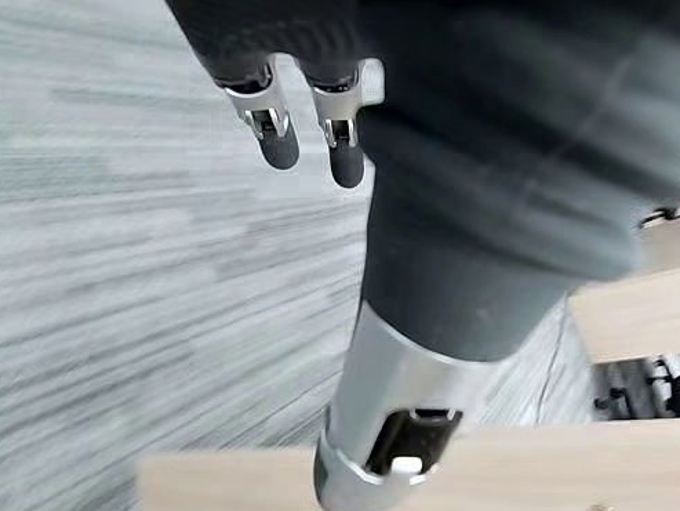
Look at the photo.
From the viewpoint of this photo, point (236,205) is 84.6 centimeters away.
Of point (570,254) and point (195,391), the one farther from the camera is point (195,391).
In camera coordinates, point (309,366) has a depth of 83.2 centimeters.
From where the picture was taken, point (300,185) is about 97.6 centimeters away.
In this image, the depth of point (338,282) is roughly 95.9 centimeters.
